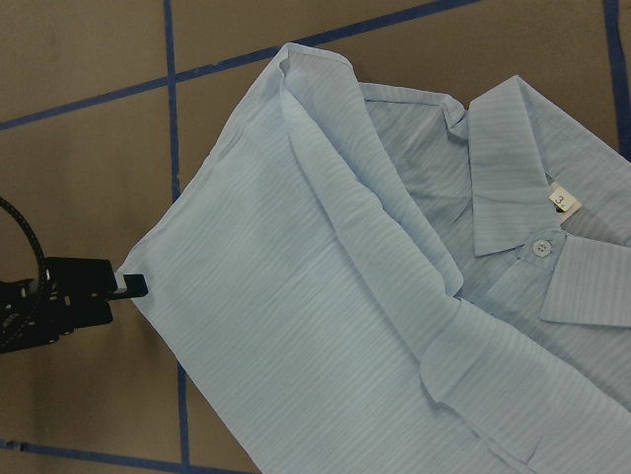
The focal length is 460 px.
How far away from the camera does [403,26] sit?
38.2 centimetres

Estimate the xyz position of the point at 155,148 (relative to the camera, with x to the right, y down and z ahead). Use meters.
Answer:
(-0.170, -0.091, 0.479)

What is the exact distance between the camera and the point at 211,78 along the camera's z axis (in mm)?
455

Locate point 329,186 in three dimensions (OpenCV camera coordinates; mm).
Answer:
(11, -43, 396)

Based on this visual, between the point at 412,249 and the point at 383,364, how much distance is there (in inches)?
3.90

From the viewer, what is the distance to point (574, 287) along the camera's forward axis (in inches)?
12.76

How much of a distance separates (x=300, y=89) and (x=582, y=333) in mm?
300

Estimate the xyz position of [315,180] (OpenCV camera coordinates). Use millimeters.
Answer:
(-2, -49, 403)

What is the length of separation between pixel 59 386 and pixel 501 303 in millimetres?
480

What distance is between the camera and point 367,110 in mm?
389

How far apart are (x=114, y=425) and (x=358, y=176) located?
367 millimetres

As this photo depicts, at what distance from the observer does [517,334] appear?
0.334 meters

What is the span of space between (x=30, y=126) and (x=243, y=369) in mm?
403

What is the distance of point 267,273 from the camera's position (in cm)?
41.9

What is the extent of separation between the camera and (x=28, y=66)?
56.1 cm

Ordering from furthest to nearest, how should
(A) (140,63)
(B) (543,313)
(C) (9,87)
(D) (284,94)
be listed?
(C) (9,87) → (A) (140,63) → (D) (284,94) → (B) (543,313)

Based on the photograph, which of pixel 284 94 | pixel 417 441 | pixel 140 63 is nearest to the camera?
pixel 417 441

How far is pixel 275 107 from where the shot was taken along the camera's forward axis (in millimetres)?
421

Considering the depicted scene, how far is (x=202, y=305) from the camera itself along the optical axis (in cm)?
44.4

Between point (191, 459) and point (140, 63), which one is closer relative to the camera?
point (191, 459)

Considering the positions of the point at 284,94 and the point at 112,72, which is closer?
the point at 284,94

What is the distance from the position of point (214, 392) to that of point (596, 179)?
1.205ft

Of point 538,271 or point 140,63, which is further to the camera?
point 140,63
